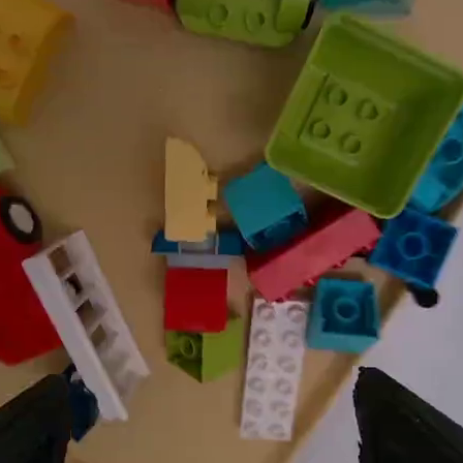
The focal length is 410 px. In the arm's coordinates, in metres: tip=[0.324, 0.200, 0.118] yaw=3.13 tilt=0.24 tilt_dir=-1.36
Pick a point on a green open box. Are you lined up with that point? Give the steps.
Green open box: at (366, 117)
Going straight down, the gripper lands at: (226, 259)
Error right in the picture ≈ 0.063 m
Error up in the picture ≈ 0.071 m
Picture right, in the arm's axes = (cos(yaw), sin(yaw)) = (cos(3.13), sin(3.13)) = (-1.000, 0.012)
Picture up, in the arm's axes = (-sin(yaw), cos(yaw)) = (-0.012, -1.000)
Move = error right × picture right + error up × picture up = 0.063 × (-1.000, 0.012) + 0.071 × (-0.012, -1.000) = (-0.064, -0.070) m
Goal = tip + move = (0.324, 0.200) + (-0.064, -0.070) = (0.260, 0.130) m
Length of the move = √((-0.064)² + (-0.070)²) = 0.095 m
Lined up (within 0.02 m)? 0.095 ≥ 0.02, so no
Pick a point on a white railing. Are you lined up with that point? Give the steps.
White railing: at (85, 325)
Going straight down, the gripper lands at: (226, 259)
Error right in the picture ≈ -0.074 m
Error up in the picture ≈ -0.032 m
Picture right, in the arm's axes = (cos(yaw), sin(yaw)) = (cos(3.13), sin(3.13)) = (-1.000, 0.012)
Picture up, in the arm's axes = (-sin(yaw), cos(yaw)) = (-0.012, -1.000)
Move = error right × picture right + error up × picture up = -0.074 × (-1.000, 0.012) + (-0.032) × (-0.012, -1.000) = (0.074, 0.031) m
Goal = tip + move = (0.324, 0.200) + (0.074, 0.031) = (0.398, 0.231) m
Length of the move = √(0.074² + 0.031²) = 0.080 m
Lined up (within 0.02 m)? 0.080 ≥ 0.02, so no
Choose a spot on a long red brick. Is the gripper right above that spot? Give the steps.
Long red brick: at (312, 247)
Going straight down, the gripper lands at: (226, 259)
Error right in the picture ≈ 0.042 m
Error up in the picture ≈ 0.010 m
Picture right, in the arm's axes = (cos(yaw), sin(yaw)) = (cos(3.13), sin(3.13)) = (-1.000, 0.012)
Picture up, in the arm's axes = (-sin(yaw), cos(yaw)) = (-0.012, -1.000)
Move = error right × picture right + error up × picture up = 0.042 × (-1.000, 0.012) + 0.010 × (-0.012, -1.000) = (-0.042, -0.009) m
Goal = tip + move = (0.324, 0.200) + (-0.042, -0.009) = (0.282, 0.191) m
Length of the move = √((-0.042)² + (-0.009)²) = 0.043 m
Lined up (within 0.02 m)? 0.043 ≥ 0.02, so no
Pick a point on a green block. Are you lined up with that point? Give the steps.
Green block: at (205, 350)
Going straight down, the gripper lands at: (226, 259)
Error right in the picture ≈ -0.011 m
Error up in the picture ≈ -0.049 m
Picture right, in the arm's axes = (cos(yaw), sin(yaw)) = (cos(3.13), sin(3.13)) = (-1.000, 0.012)
Picture up, in the arm's axes = (-sin(yaw), cos(yaw)) = (-0.012, -1.000)
Move = error right × picture right + error up × picture up = -0.011 × (-1.000, 0.012) + (-0.049) × (-0.012, -1.000) = (0.012, 0.049) m
Goal = tip + move = (0.324, 0.200) + (0.012, 0.049) = (0.336, 0.249) m
Length of the move = √(0.012² + 0.049²) = 0.050 m
Lined up (within 0.02 m)? 0.050 ≥ 0.02, so no
